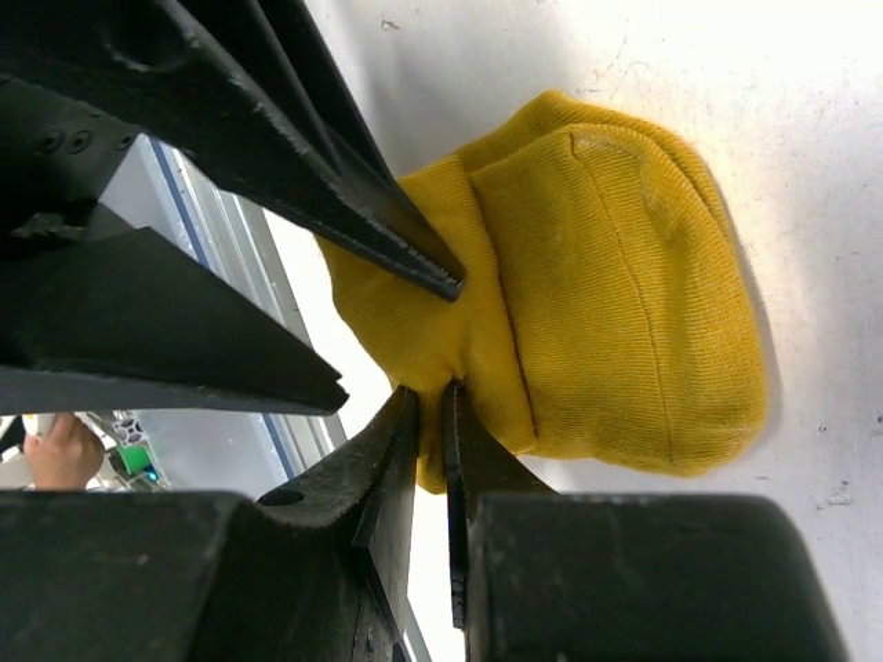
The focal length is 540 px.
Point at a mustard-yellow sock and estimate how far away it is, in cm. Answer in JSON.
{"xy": [607, 290], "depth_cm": 11.9}
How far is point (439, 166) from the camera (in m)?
0.13
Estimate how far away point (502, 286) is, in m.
0.14
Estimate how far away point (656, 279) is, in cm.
11.1
